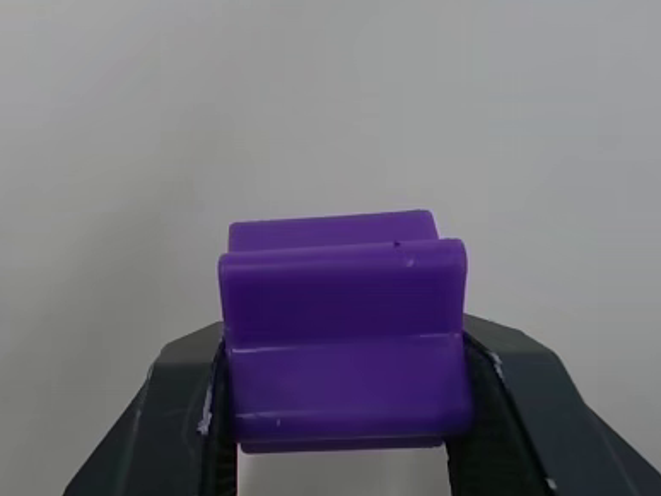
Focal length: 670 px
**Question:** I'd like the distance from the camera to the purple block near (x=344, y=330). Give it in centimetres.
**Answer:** About 8.4 centimetres

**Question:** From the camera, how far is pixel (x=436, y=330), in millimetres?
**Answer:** About 84 millimetres

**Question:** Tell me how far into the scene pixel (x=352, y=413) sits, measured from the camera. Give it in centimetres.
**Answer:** About 7.9 centimetres

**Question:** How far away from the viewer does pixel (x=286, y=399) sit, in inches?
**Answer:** About 3.2 inches

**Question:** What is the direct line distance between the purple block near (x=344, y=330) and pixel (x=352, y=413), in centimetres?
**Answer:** About 1.0 centimetres

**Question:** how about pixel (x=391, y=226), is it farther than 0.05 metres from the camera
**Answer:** Yes

